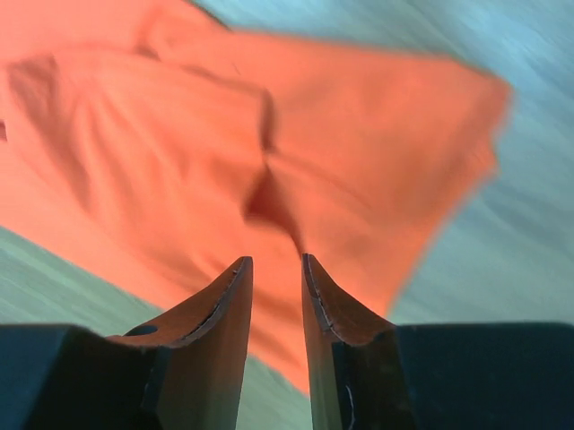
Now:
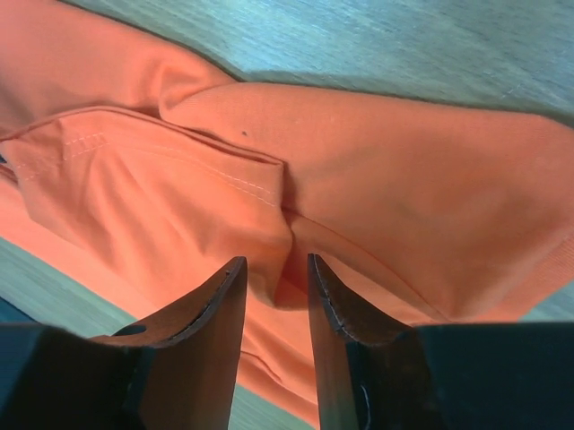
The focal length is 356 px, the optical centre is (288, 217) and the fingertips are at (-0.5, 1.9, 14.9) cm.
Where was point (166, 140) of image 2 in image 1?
[156, 74]
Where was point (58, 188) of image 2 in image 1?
[45, 122]
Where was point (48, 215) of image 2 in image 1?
[32, 148]
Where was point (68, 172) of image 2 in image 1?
[56, 108]
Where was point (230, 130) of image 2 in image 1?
[220, 66]
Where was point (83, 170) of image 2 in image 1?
[70, 108]
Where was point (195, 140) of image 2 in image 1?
[186, 75]
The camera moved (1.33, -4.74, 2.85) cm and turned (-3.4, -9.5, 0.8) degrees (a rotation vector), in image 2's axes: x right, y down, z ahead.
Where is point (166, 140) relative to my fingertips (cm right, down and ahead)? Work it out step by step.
Same point in image 1: (156, 74)
Lens distortion: small
Corrected for the turn = (156, 74) rotated by (3.4, 9.5, -0.8) degrees = (215, 58)
Parallax in y = 58 - 140 = -82 px
Pixels from centre = 58 - 217 = -159 px
Depth = (focal length × move down - pixels from centre × move ahead) / parallax = (356 × (-4.74) - (-159) × 2.85) / (-82) = (-1687.44 - (-453.15)) / (-82) = -1234.29 / (-82) = 15.1 cm
Right of the camera = (x - centre x) × depth / focal length = (166 - 288) × 15.1 / 356 = -5.2 cm
Down from the camera = (y - centre y) × depth / focal length = (140 - 217) × 15.1 / 356 = -3.3 cm
From the fingertips = (right, down, depth) - fingertips = (-5.2, -3.3, 15.1) - (-0.5, 1.9, 14.9) = (-4.7, -5.2, 0.2) cm
Is that point where the fingertips would close? no
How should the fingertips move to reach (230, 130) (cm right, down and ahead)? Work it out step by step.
Same point in image 1: (220, 66)
Lens distortion: small
Corrected for the turn = (220, 66) rotated by (3.4, 9.5, -0.8) degrees = (277, 44)
Parallax in y = 44 - 130 = -86 px
Pixels from centre = 44 - 217 = -173 px
Depth = (focal length × move down - pixels from centre × move ahead) / parallax = (356 × (-4.74) - (-173) × 2.85) / (-86) = (-1687.44 - (-493.05)) / (-86) = -1194.39 / (-86) = 13.9 cm
Right of the camera = (x - centre x) × depth / focal length = (230 - 288) × 13.9 / 356 = -2.3 cm
Down from the camera = (y - centre y) × depth / focal length = (130 - 217) × 13.9 / 356 = -3.4 cm
From the fingertips = (right, down, depth) - fingertips = (-2.3, -3.4, 13.9) - (-0.5, 1.9, 14.9) = (-1.8, -5.3, -1.0) cm
Is that point where the fingertips would close? no
